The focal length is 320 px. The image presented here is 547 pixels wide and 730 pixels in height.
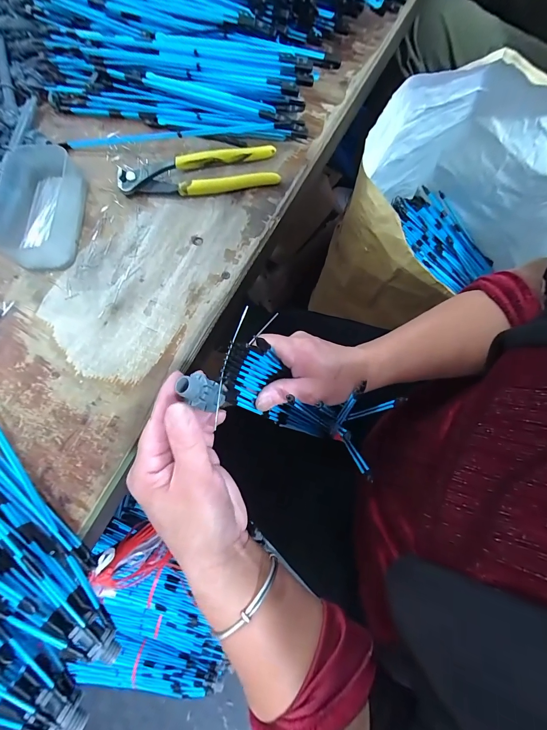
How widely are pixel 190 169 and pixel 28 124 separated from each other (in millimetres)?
179

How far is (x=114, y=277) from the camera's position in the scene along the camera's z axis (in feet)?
1.06

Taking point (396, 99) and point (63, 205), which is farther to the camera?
point (396, 99)

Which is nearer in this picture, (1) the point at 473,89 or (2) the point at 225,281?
(2) the point at 225,281

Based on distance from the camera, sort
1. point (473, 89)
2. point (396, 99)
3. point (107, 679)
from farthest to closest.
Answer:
point (107, 679)
point (473, 89)
point (396, 99)

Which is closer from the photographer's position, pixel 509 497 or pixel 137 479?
pixel 509 497

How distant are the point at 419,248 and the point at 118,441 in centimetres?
70.3

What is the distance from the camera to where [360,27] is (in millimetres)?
386

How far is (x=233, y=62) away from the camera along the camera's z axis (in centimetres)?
32.9

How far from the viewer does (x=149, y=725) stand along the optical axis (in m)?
0.90

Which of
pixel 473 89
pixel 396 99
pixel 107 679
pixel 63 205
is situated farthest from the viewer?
pixel 107 679

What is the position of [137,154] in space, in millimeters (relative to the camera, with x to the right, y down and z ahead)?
(-154, -237, 361)

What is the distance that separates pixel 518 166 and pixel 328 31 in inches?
14.40

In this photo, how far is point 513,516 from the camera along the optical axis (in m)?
0.15

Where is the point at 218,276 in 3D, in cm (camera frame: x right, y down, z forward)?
(-5.5, -8.7, 31.5)

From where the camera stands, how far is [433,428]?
0.31m

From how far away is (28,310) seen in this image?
313 mm

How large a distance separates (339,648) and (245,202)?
0.39 m

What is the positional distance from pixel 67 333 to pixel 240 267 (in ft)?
0.59

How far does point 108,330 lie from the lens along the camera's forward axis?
30.5cm

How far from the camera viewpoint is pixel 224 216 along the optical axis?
0.33m

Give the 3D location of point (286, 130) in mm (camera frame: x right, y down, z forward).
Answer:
(13, -247, 338)

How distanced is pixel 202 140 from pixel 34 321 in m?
0.26
